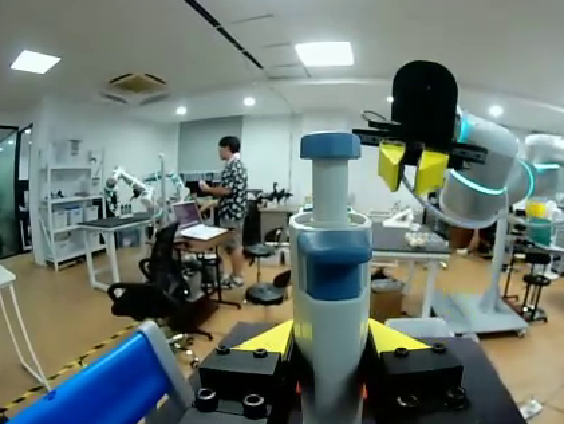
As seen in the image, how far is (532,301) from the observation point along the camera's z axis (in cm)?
194.5

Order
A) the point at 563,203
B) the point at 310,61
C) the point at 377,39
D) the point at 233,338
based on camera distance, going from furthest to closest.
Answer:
1. the point at 563,203
2. the point at 310,61
3. the point at 377,39
4. the point at 233,338

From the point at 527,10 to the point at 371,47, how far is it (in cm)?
169.0

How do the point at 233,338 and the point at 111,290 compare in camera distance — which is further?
the point at 111,290

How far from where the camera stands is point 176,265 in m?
1.79

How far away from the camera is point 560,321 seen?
1.54m

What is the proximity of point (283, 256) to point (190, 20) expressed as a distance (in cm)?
307.4

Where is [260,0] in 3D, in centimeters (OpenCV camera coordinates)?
(-24.7, -167.5, 181.6)

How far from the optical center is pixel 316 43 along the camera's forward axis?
2542 millimetres

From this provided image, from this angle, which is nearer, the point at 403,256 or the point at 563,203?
the point at 403,256

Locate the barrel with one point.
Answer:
(331,324)

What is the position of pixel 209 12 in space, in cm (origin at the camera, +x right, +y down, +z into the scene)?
(-69.5, -168.5, 195.3)

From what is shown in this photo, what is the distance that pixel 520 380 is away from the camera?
1.07 meters

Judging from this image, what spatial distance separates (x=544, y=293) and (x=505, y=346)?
1.61 metres

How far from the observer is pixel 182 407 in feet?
0.81

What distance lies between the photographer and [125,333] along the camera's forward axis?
1939 millimetres

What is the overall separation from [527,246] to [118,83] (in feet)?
17.10

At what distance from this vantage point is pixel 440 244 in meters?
1.70
